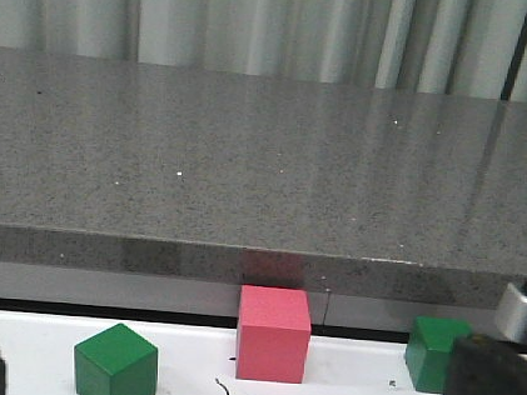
- If arms enter from the left and right edges of the photo and the nearer arm always does the grasp, should the left arm take the green cube at x=115, y=360? Return JSON.
- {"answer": "yes"}
- If a tool must reach the green cube at x=115, y=360 from the side facing the pink cube at x=274, y=329, is that right or left, from the camera's view? Return JSON.
- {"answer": "right"}
